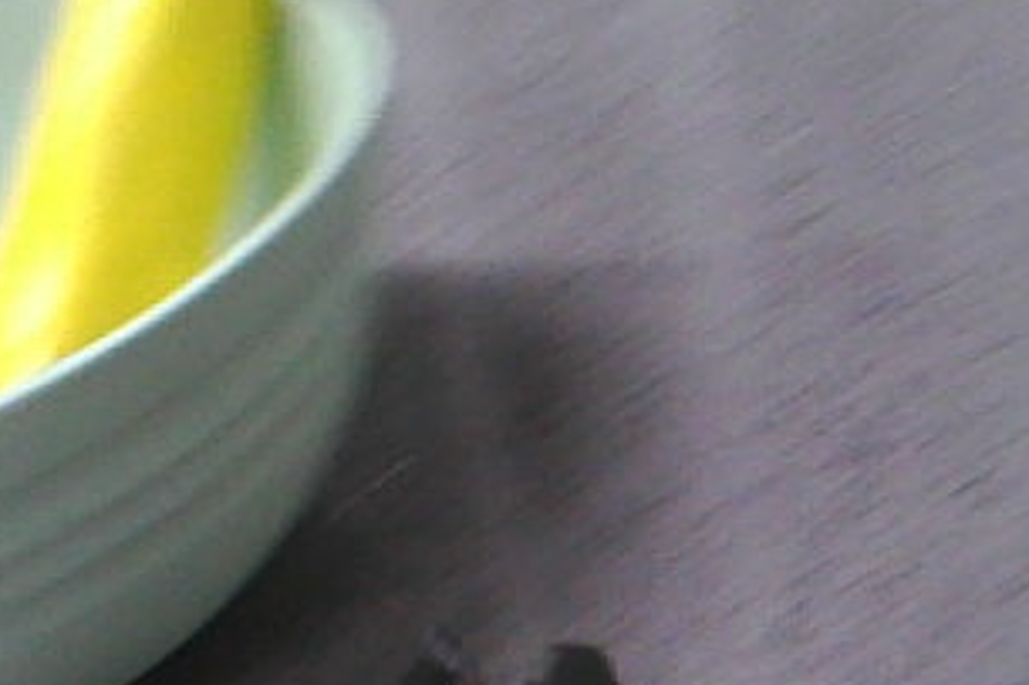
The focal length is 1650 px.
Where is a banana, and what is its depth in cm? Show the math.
Position in the image: (136, 140)
Endpoints: (29, 126), (227, 205)
Span in pixels = sqrt((227 - 29)**2 + (205 - 126)**2) = 213 px
Actual span ~ 4.3 cm
Distance = focal length * actual span / span in pixels = 1650 * 4.3 / 213 = 33.3 cm
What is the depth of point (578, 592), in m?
0.311
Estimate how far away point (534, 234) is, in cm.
43.5
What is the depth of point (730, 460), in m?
0.337
